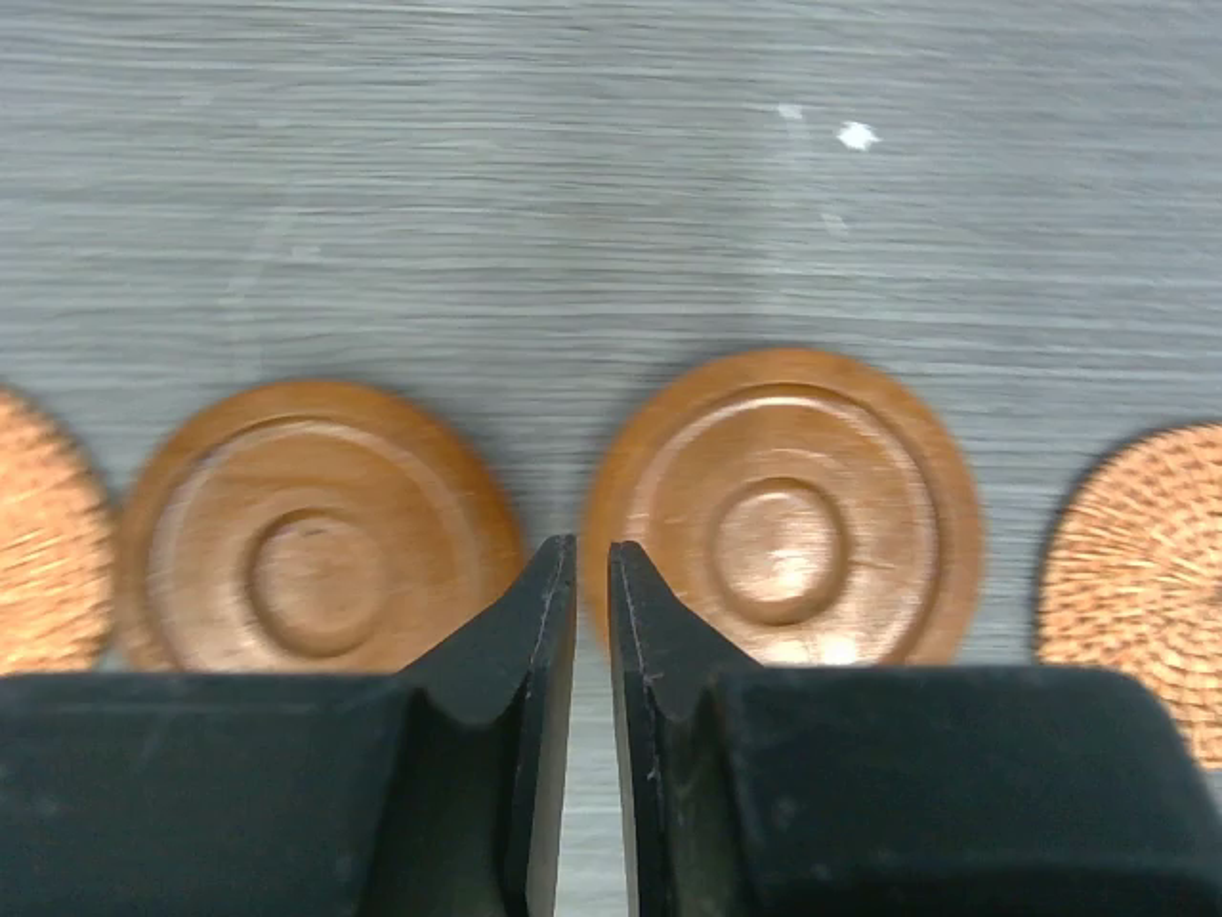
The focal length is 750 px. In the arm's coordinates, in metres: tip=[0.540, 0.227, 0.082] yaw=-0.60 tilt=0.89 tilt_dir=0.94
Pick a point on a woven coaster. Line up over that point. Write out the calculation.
Woven coaster: pixel (1131, 593)
Where the gripper would land: (587, 537)
Gap right in the image ≈ 0.153 m
Gap up in the image ≈ -0.018 m
Image right, in the arm's axes = (cos(yaw), sin(yaw)) = (cos(-0.60), sin(-0.60)) = (0.825, -0.565)
Image up, in the arm's axes = (-sin(yaw), cos(yaw)) = (0.565, 0.825)
Move = gap right · image right + gap up · image up = 0.153 · (0.825, -0.565) + (-0.018) · (0.565, 0.825) = (0.116, -0.101) m
Goal = tip + move = (0.540, 0.227) + (0.116, -0.101) = (0.656, 0.126) m
Distance to move = √(0.116² + (-0.101)²) = 0.154 m
Lined up before moving (within 0.02 m)? 0.154 ≥ 0.02, so no
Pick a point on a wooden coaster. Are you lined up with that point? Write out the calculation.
Wooden coaster: pixel (316, 526)
Where the gripper would land: (587, 537)
Gap right in the image ≈ -0.071 m
Gap up in the image ≈ 0.003 m
Image right, in the arm's axes = (cos(yaw), sin(yaw)) = (cos(-0.60), sin(-0.60)) = (0.825, -0.565)
Image up, in the arm's axes = (-sin(yaw), cos(yaw)) = (0.565, 0.825)
Move = gap right · image right + gap up · image up = -0.071 · (0.825, -0.565) + 0.003 · (0.565, 0.825) = (-0.057, 0.043) m
Goal = tip + move = (0.540, 0.227) + (-0.057, 0.043) = (0.483, 0.270) m
Distance to move = √((-0.057)² + 0.043²) = 0.071 m
Lined up (within 0.02 m)? 0.071 ≥ 0.02, so no
